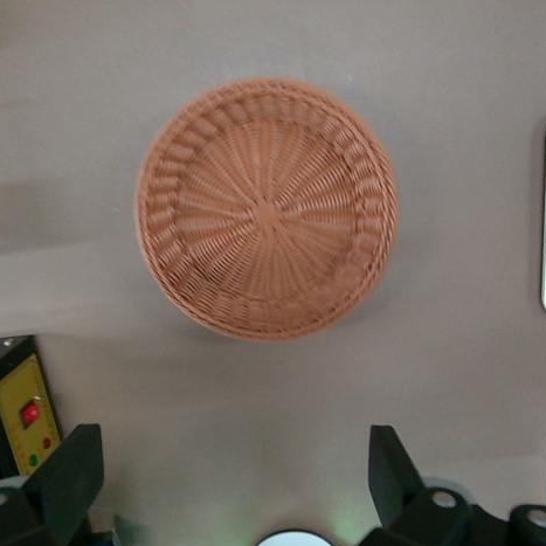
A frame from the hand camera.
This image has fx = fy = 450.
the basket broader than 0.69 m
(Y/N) N.
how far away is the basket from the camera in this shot 0.541 m.
